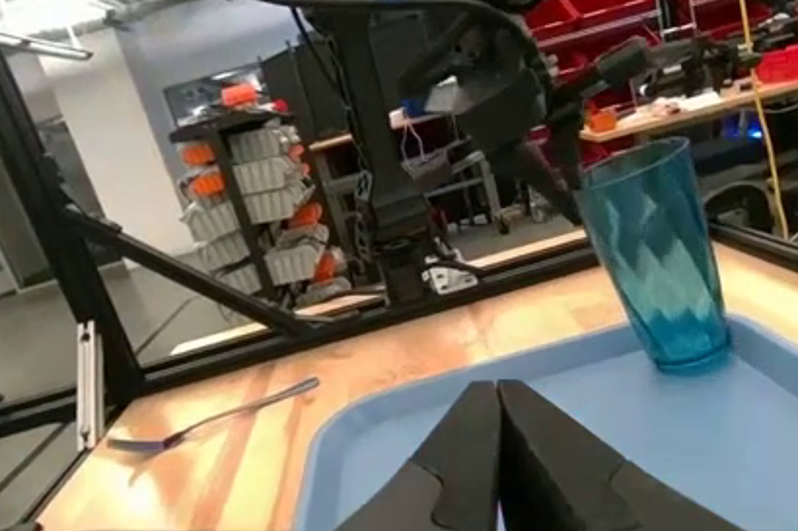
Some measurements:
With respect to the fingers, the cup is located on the right.
